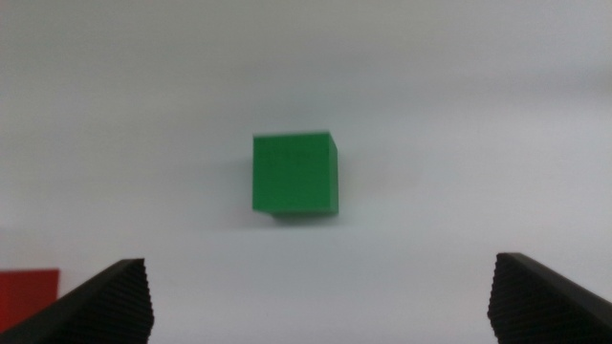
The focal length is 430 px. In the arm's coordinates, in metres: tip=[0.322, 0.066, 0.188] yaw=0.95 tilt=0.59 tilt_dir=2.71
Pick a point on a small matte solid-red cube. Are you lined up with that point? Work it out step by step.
Small matte solid-red cube: pixel (29, 286)
Spot straight below the gripper: (348, 280)
Error right in the image: about -0.222 m
Error up in the image: about -0.005 m
Image right, in the arm's axes = (cos(yaw), sin(yaw)) = (cos(0.95), sin(0.95)) = (0.582, 0.813)
Image up, in the arm's axes = (-sin(yaw), cos(yaw)) = (-0.813, 0.582)
Move = error right * image right + error up * image up = -0.222 * (0.582, 0.813) + (-0.005) * (-0.813, 0.582) = (-0.125, -0.183) m
Goal = tip + move = (0.322, 0.066) + (-0.125, -0.183) = (0.197, -0.117) m
Length of the move = sqrt((-0.125)^2 + (-0.183)^2) = 0.222 m
Lined up (within 0.02 m)? 0.222 >= 0.02, so no
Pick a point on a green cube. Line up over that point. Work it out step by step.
Green cube: pixel (294, 157)
Spot straight below the gripper: (348, 280)
Error right in the image: about -0.029 m
Error up in the image: about 0.074 m
Image right, in the arm's axes = (cos(yaw), sin(yaw)) = (cos(0.95), sin(0.95)) = (0.582, 0.813)
Image up, in the arm's axes = (-sin(yaw), cos(yaw)) = (-0.813, 0.582)
Move = error right * image right + error up * image up = -0.029 * (0.582, 0.813) + 0.074 * (-0.813, 0.582) = (-0.077, 0.019) m
Goal = tip + move = (0.322, 0.066) + (-0.077, 0.019) = (0.245, 0.085) m
Length of the move = sqrt((-0.077)^2 + 0.019^2) = 0.079 m
Lined up before the move (within 0.02 m)? 0.079 >= 0.02, so no
